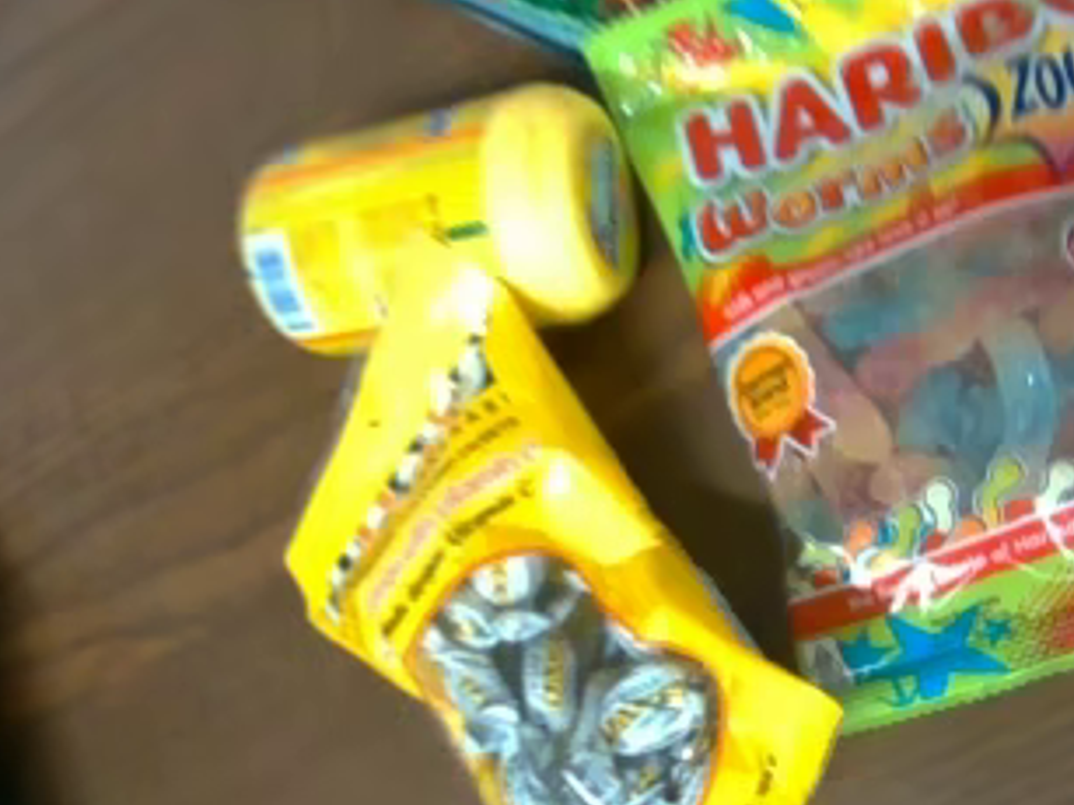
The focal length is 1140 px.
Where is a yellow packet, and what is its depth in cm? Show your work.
Pixel: (491, 568)
Edge pixels: (416, 694), (646, 511)
Size in pixels = √((646 − 416)² + (694 − 511)²) = 294 px
Physical size ≈ 7.3 cm
Distance from the camera = focal length × physical size / size in pixels = 1140 × 7.3 / 294 = 28.3 cm
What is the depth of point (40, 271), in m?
0.394
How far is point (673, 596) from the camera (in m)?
0.254
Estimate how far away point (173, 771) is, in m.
0.348
